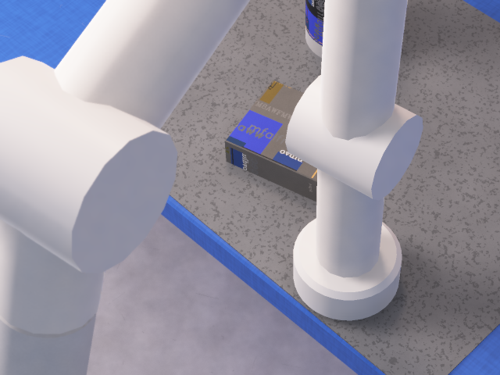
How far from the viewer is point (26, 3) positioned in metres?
1.06

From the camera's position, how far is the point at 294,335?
1.56 m

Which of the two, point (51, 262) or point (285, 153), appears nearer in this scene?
point (51, 262)

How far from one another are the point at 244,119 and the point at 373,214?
0.625 ft

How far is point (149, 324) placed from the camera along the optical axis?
5.164 feet

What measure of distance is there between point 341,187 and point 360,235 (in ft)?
0.18

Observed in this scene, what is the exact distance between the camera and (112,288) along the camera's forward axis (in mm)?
1611

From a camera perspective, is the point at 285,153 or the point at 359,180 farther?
the point at 285,153

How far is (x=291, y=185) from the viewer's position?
3.000 feet

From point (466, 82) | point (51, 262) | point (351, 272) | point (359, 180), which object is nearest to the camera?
point (51, 262)

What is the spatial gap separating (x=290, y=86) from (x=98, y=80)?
567 mm

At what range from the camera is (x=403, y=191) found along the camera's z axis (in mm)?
917

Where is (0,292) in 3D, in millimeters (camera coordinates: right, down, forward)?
(-99, 41, 466)

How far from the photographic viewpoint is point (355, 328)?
0.84m

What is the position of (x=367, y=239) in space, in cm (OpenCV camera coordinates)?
(7.9, 3.5, 79.7)

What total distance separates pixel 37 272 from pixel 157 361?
3.640ft

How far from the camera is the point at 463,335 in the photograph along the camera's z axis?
0.84 m

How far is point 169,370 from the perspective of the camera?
1531 millimetres

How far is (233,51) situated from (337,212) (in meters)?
0.29

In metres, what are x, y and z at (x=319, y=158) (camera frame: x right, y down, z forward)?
(0.043, -0.018, 0.728)

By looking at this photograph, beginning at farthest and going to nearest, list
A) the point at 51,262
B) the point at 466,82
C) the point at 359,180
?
the point at 466,82
the point at 359,180
the point at 51,262

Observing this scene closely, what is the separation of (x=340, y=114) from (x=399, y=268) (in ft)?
0.58
